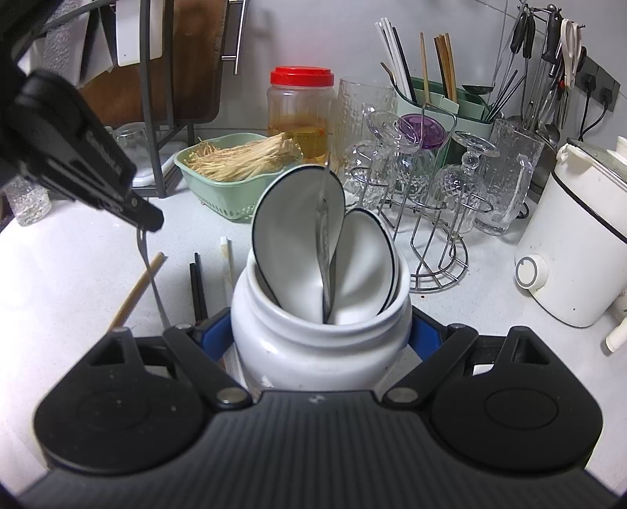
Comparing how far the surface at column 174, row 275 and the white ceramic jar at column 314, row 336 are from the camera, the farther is the surface at column 174, row 275.
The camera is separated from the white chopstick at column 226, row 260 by 27.8 cm.
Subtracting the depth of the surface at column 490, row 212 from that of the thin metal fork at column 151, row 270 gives -7.7 cm.
